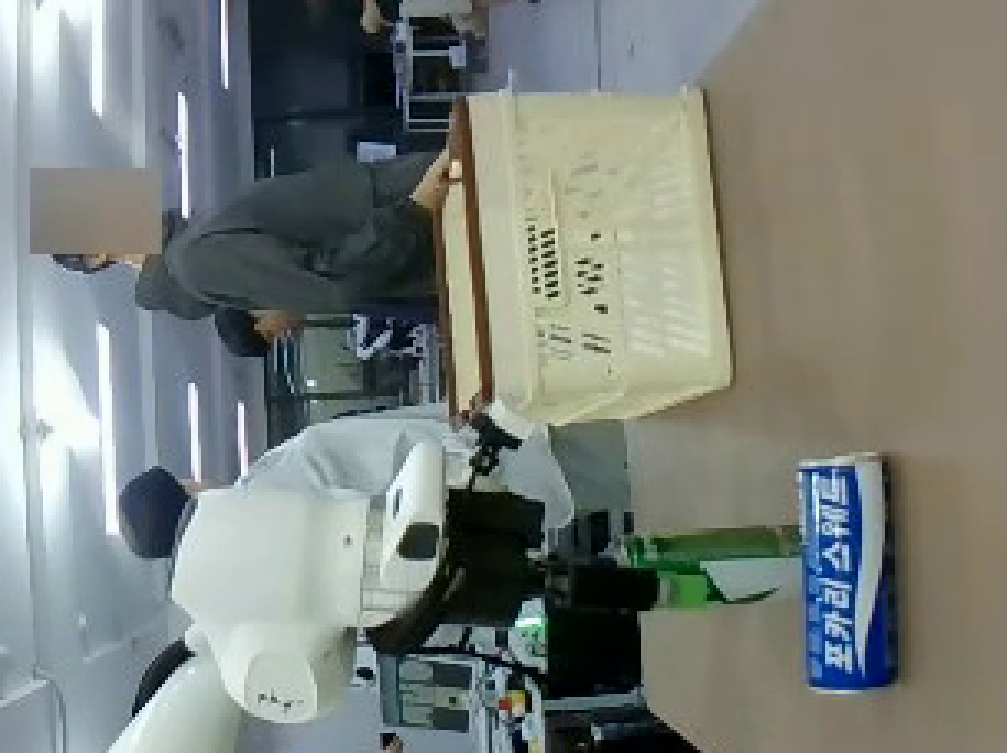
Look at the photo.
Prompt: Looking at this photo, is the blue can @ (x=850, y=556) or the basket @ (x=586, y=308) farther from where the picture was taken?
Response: basket

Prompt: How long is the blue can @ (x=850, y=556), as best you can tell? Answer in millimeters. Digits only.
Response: 133

